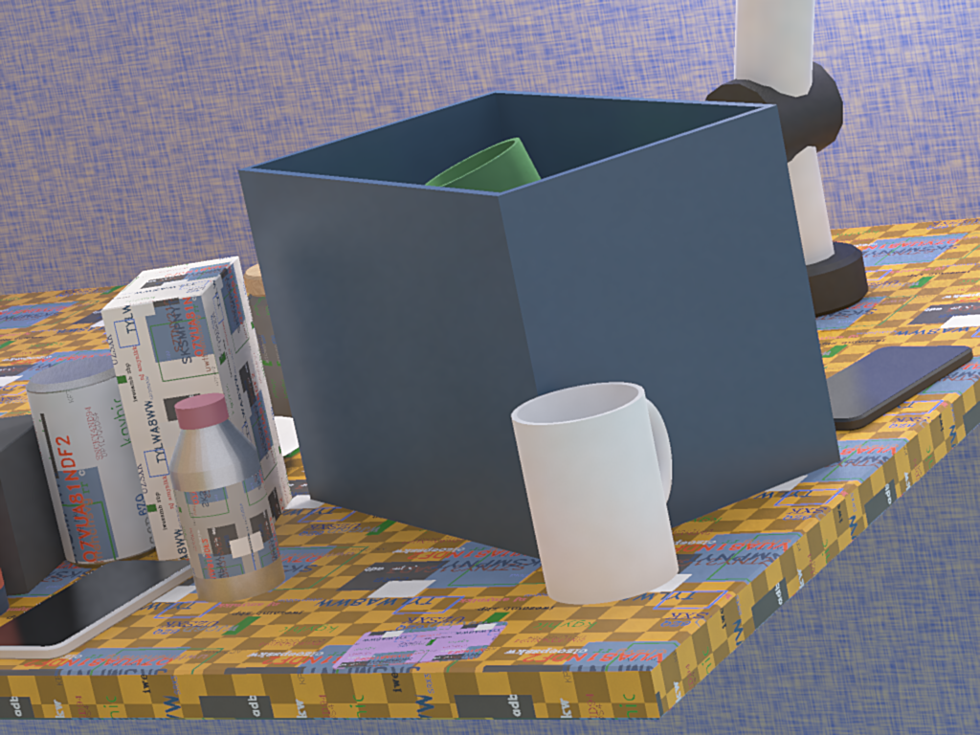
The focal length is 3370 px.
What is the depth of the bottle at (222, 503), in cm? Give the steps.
Physical size ≈ 12.3 cm
Edges: (197, 395), (244, 598)
Size in pixels = √((244 − 197)² + (598 − 395)²) = 208 px
Depth = focal length × physical size ÷ size in pixels = 3370 × 12.3 ÷ 208 = 199.3 cm
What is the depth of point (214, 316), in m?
2.07
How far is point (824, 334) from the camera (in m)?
2.32
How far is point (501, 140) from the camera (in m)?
2.22
